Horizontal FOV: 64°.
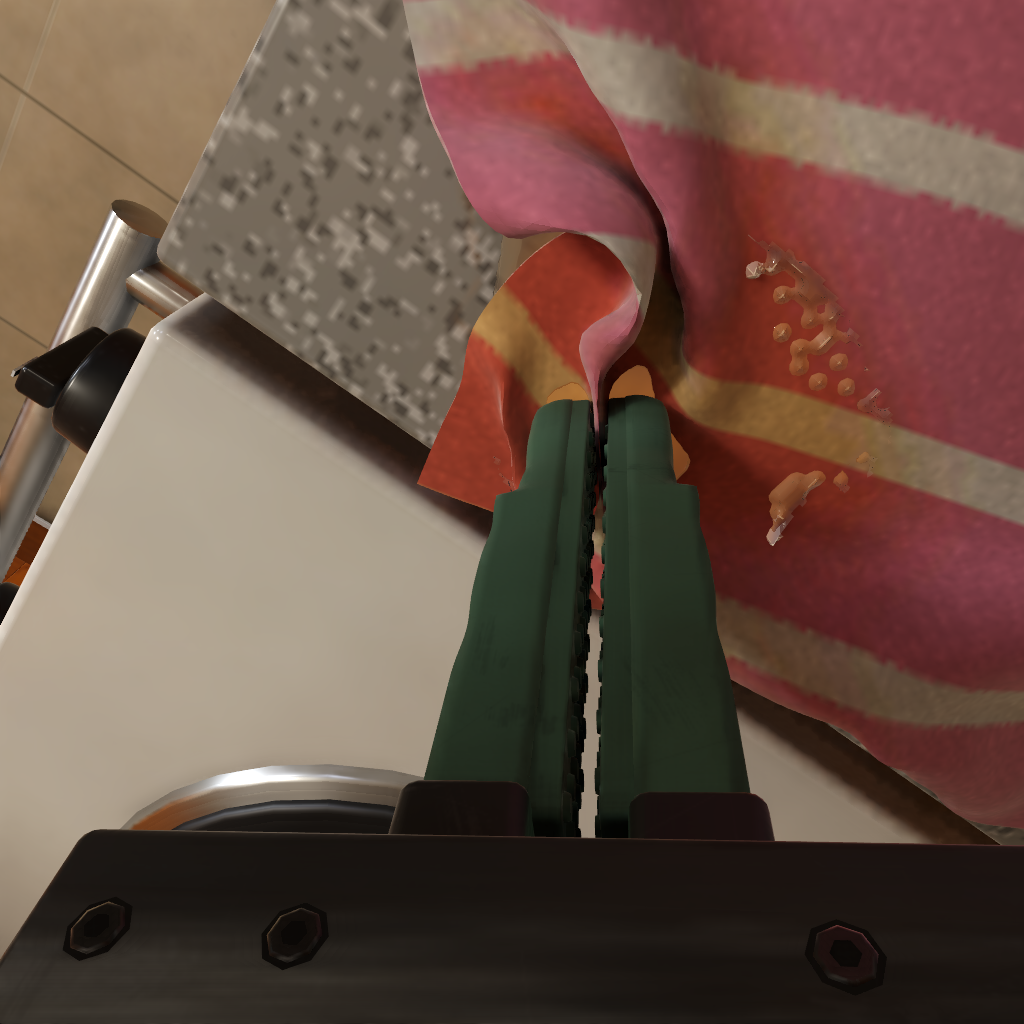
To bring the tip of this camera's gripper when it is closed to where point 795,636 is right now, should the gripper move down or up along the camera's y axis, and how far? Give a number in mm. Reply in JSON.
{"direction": "down", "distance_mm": 40}

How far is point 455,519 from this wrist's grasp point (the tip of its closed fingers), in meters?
0.039

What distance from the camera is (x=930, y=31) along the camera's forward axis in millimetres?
127

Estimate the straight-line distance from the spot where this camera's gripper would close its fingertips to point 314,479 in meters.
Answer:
0.063

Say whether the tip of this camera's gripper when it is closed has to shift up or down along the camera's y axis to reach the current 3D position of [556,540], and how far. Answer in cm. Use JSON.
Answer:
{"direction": "down", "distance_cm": 2.0}

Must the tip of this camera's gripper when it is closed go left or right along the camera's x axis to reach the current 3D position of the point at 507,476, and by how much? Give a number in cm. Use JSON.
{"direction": "left", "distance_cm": 1.9}

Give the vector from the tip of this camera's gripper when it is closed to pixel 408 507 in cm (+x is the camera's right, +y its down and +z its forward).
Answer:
(-4.1, 1.4, 1.3)

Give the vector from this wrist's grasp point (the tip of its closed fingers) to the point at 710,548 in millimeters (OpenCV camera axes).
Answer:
(23, 23, 4)

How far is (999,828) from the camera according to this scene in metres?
0.212

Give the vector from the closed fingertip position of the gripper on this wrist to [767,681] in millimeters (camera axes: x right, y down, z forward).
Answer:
(34, 50, 0)

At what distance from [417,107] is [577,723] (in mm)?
107

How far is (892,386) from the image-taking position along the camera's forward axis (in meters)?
0.156

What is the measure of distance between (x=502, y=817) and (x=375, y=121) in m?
0.119

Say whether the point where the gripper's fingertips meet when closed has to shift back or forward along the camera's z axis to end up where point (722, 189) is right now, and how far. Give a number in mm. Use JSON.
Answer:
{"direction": "back", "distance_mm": 30}

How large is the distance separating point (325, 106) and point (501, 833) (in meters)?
0.124

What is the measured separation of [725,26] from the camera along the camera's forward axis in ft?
0.420

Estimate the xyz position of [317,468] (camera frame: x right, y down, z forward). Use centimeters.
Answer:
(-4.2, -0.9, 17.6)

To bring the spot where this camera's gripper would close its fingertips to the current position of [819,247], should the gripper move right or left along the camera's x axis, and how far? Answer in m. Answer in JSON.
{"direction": "right", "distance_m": 0.036}

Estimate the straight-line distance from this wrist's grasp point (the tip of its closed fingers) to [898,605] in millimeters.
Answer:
70

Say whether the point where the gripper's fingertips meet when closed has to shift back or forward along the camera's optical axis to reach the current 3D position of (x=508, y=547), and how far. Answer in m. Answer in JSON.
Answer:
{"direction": "back", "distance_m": 0.049}
